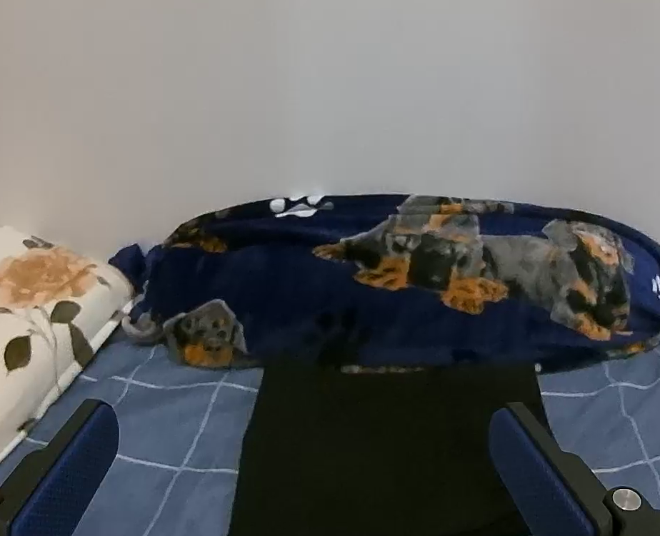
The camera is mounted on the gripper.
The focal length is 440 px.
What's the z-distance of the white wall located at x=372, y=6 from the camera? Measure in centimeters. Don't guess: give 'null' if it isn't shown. 51.7 centimeters
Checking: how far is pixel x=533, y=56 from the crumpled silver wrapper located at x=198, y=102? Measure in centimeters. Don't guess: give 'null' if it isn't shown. null
